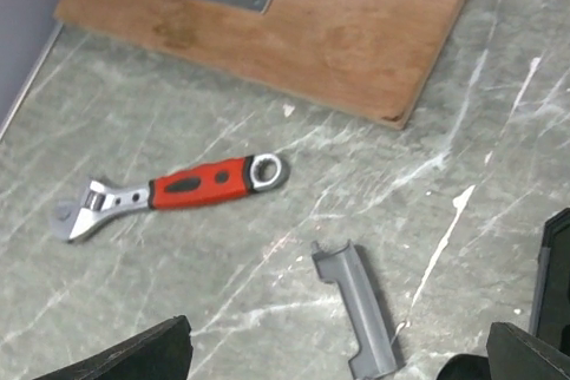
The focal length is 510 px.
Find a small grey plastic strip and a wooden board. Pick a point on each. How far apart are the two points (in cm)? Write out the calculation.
Small grey plastic strip: at (341, 270), depth ≈ 39.7 cm
Wooden board: at (341, 45), depth ≈ 43.1 cm
Difference across the image ≈ 19.0 cm
Depth difference = 43.1 − 39.7 = 3.4 cm
Distance = √(difference across the image² + depth difference²) = √(19.0² + 3.4²) = 19.3 cm
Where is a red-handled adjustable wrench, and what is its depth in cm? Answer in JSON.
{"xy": [205, 184], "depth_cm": 44.4}
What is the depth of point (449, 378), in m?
0.343
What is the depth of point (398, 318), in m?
0.382
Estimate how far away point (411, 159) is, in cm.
40.3
